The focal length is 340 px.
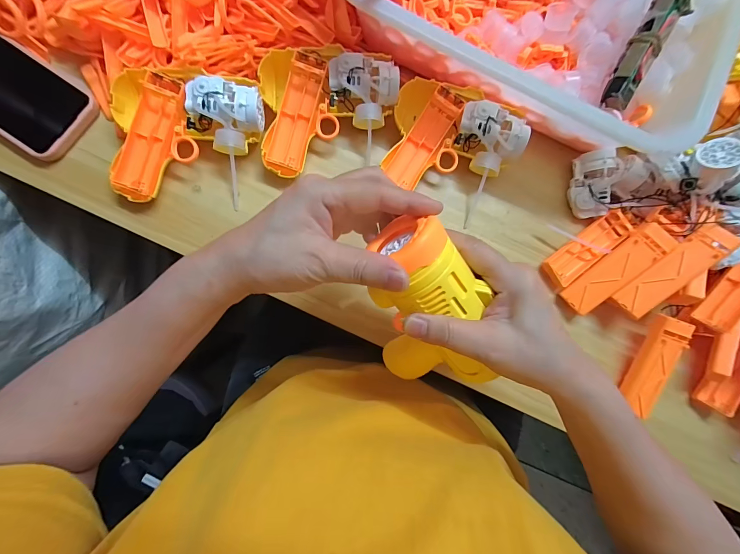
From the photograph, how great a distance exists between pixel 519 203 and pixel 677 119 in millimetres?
156

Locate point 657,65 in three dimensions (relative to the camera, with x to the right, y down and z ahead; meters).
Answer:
(0.294, -0.216, 0.342)

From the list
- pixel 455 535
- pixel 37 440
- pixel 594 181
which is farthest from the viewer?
pixel 594 181

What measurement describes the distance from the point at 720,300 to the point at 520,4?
36.8 cm

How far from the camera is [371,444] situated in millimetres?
231

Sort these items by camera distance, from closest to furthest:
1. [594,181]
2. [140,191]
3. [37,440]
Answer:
[37,440], [140,191], [594,181]

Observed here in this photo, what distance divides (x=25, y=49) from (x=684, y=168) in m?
0.660

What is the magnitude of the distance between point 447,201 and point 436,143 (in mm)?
61

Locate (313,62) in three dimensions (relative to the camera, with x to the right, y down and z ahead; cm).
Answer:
(-5.6, -21.1, 32.8)

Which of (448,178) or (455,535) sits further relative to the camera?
(448,178)

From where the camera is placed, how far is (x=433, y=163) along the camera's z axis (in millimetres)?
345

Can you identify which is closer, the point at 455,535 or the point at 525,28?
the point at 455,535

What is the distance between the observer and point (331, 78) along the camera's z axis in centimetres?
32.9

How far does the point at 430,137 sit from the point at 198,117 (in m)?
0.226

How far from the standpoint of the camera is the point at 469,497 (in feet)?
0.667

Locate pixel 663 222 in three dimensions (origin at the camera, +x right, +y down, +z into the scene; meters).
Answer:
(0.295, -0.055, 0.337)

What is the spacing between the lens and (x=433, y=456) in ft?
0.758

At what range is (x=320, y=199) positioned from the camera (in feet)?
0.663

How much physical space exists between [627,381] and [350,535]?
33.5 cm

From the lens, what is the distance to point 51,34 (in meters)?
0.316

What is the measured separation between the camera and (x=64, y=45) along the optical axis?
1.060ft

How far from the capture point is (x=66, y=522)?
189mm

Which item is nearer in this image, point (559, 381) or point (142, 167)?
point (559, 381)
